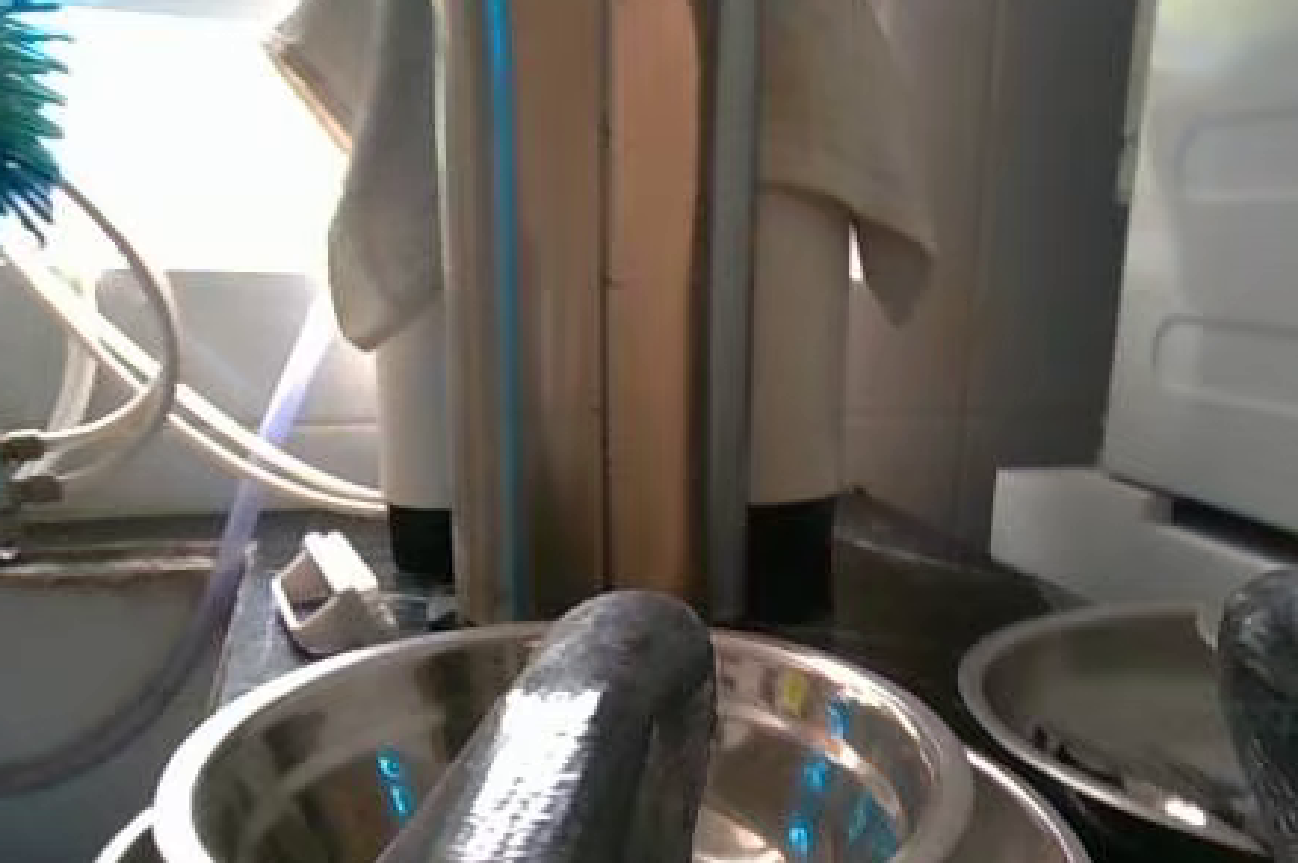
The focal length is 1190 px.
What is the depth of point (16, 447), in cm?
39.8
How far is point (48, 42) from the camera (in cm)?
39.3
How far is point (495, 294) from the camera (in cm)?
39.4
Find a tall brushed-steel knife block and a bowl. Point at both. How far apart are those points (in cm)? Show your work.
Tall brushed-steel knife block: pixel (595, 66), depth ≈ 37.6 cm
Bowl: pixel (841, 790), depth ≈ 24.3 cm
Difference across the image ≈ 22.0 cm
Depth difference = 37.6 − 24.3 = 13.3 cm
Straight-line distance = √(difference across the image² + depth difference²) = √(22.0² + 13.3²) = 25.7 cm
